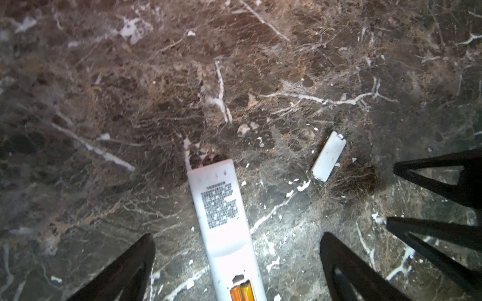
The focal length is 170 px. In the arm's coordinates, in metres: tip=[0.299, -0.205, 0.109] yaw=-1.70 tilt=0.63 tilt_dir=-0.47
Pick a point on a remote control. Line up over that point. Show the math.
Remote control: pixel (221, 221)
Spot straight below the gripper: (215, 209)
Gap right in the picture: about 0.007 m
Gap up in the picture: about -0.011 m
Picture right, in the arm's axes = (cos(yaw), sin(yaw)) = (cos(-1.70), sin(-1.70)) = (-0.129, -0.992)
Picture up, in the arm's axes = (-sin(yaw), cos(yaw)) = (0.992, -0.129)
Move = gap right * picture right + gap up * picture up = 0.007 * (-0.129, -0.992) + (-0.011) * (0.992, -0.129) = (-0.012, -0.006) m
Target = tip + move = (0.299, -0.205) + (-0.012, -0.006) = (0.287, -0.211) m
Distance to move = sqrt((-0.012)^2 + (-0.006)^2) = 0.013 m
Lined up already (within 0.02 m)? 0.013 < 0.02, so yes
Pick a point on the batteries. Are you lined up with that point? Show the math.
Batteries: pixel (241, 290)
Spot straight below the gripper: (215, 209)
Gap right in the picture: about 0.027 m
Gap up in the picture: about -0.074 m
Picture right, in the arm's axes = (cos(yaw), sin(yaw)) = (cos(-1.70), sin(-1.70)) = (-0.129, -0.992)
Picture up, in the arm's axes = (-sin(yaw), cos(yaw)) = (0.992, -0.129)
Move = gap right * picture right + gap up * picture up = 0.027 * (-0.129, -0.992) + (-0.074) * (0.992, -0.129) = (-0.077, -0.017) m
Target = tip + move = (0.299, -0.205) + (-0.077, -0.017) = (0.222, -0.222) m
Distance to move = sqrt((-0.077)^2 + (-0.017)^2) = 0.079 m
Lined up (within 0.02 m)? 0.079 >= 0.02, so no
